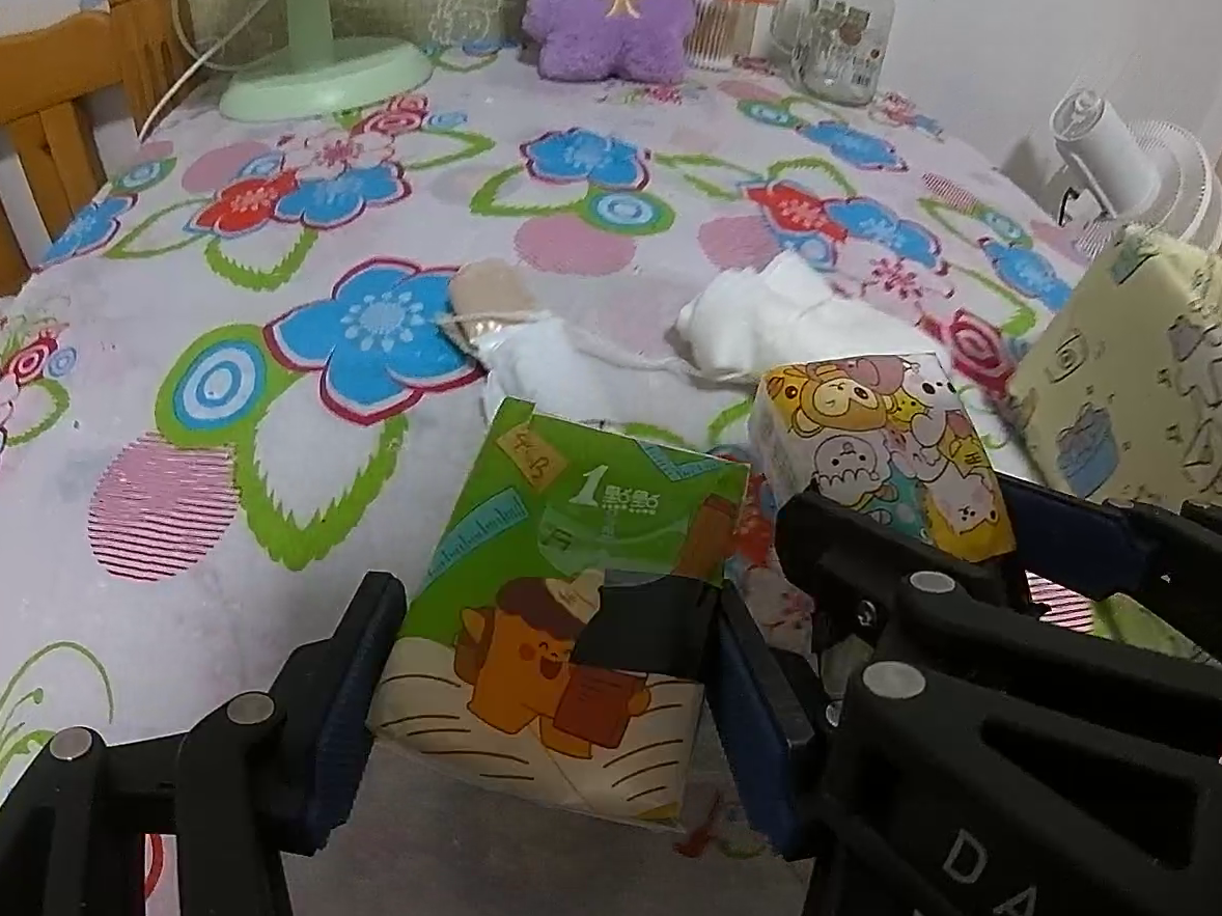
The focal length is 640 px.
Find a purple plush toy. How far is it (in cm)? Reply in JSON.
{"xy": [609, 8], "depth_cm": 40.7}
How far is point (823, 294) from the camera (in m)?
0.23
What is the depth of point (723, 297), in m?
0.21
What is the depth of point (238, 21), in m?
0.47
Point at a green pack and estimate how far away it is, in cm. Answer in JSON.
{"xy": [539, 673], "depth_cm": 9.4}
